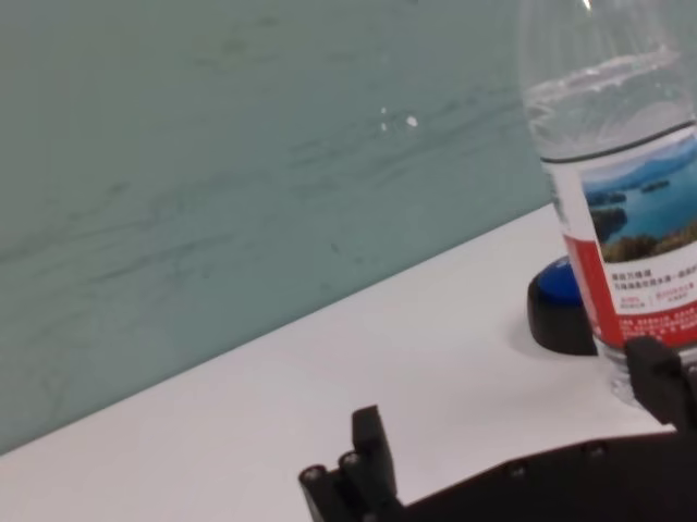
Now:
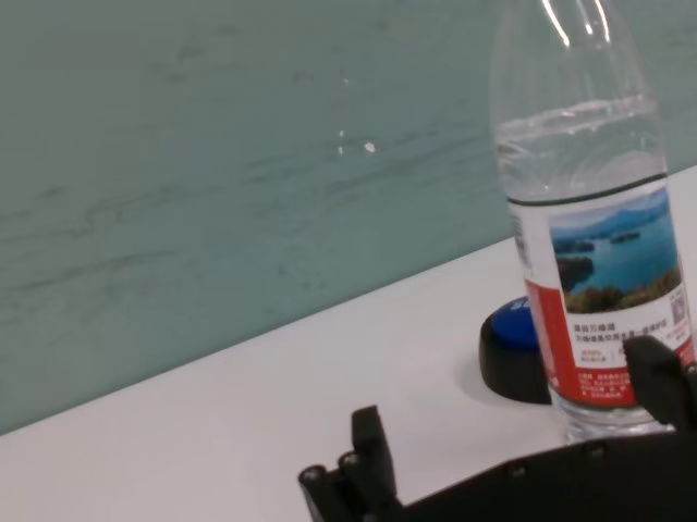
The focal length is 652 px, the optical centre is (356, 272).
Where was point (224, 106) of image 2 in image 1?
[269, 93]
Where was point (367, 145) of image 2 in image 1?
[409, 119]
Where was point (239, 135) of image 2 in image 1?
[284, 120]
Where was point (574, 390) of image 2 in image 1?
[616, 337]
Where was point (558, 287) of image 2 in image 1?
[594, 239]
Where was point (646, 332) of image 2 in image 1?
[681, 277]
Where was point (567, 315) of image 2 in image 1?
[605, 265]
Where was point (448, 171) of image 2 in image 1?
[489, 139]
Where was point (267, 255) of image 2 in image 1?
[318, 233]
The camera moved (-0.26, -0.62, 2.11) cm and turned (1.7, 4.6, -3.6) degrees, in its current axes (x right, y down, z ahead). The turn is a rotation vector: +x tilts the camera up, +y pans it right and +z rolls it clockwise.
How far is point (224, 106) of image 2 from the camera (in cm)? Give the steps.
Match in image 1: (269, 93)
Lens distortion: small
Without the rotation = (269, 93) rotated by (-1.7, -4.6, 3.6) degrees = (227, 105)
Shift in x = 227 − 224 = 3 px, too small to triangulate
Depth ≈ 51.1 cm
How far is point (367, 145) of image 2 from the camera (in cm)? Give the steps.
Match in image 1: (409, 119)
Lens distortion: small
Without the rotation = (409, 119) rotated by (-1.7, -4.6, 3.6) degrees = (365, 142)
Shift in y = 142 − 145 = -3 px, too small to triangulate
Depth ≈ 56.0 cm
